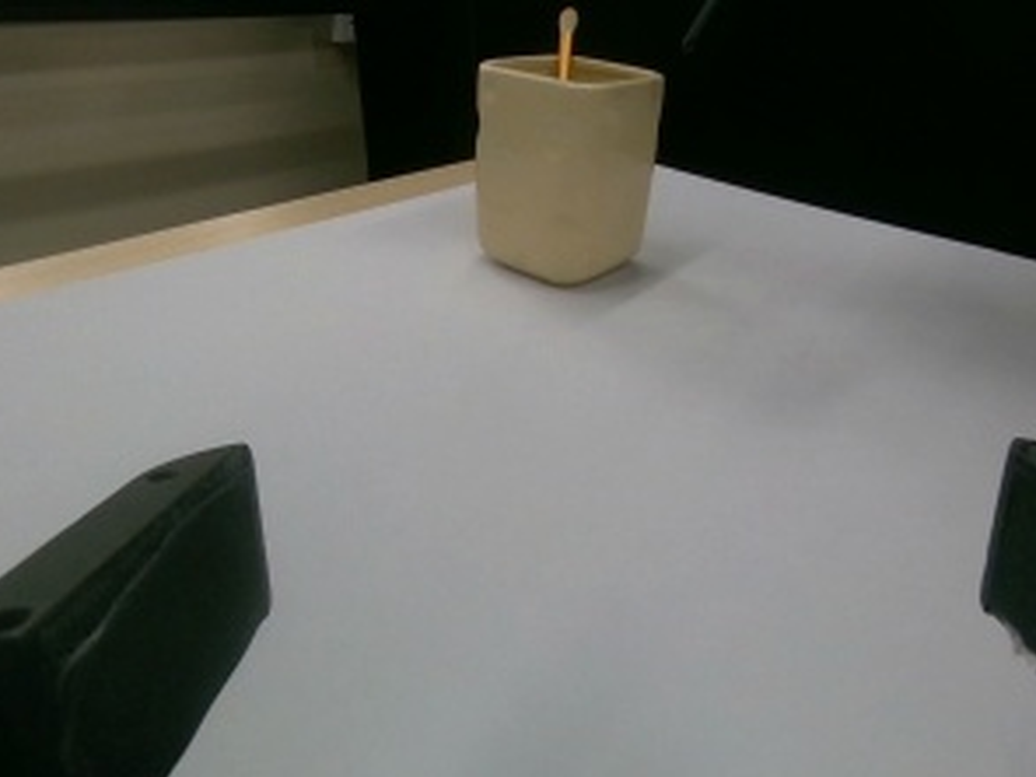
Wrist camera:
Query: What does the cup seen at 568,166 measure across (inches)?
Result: approx. 3.8 inches
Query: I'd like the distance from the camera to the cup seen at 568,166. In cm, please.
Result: approx. 39.1 centimeters
